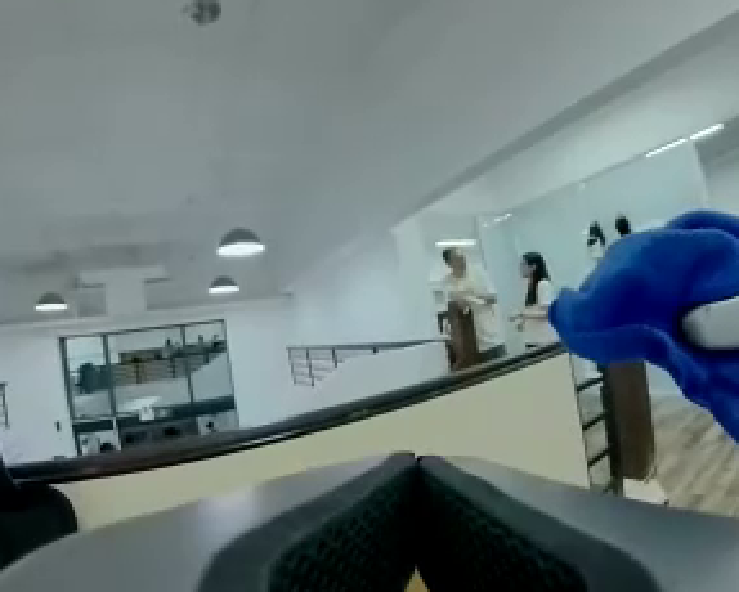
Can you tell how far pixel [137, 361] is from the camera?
It's about 5920 millimeters away.

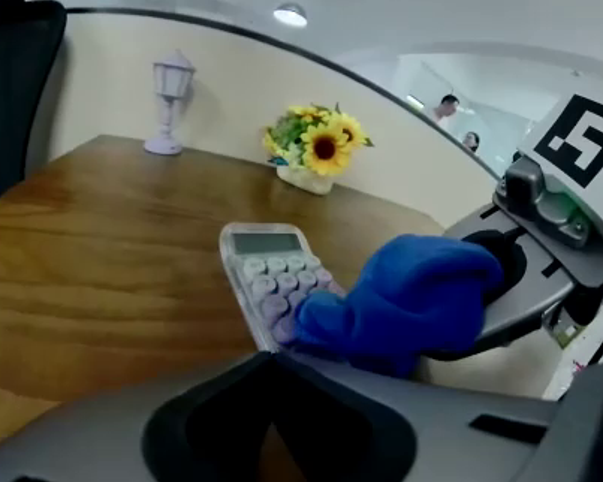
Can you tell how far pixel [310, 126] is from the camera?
It's about 372 millimeters away.

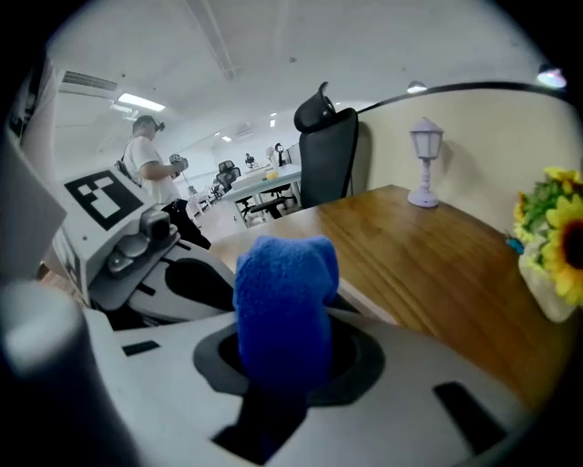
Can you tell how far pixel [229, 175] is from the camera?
It's about 2570 millimeters away.

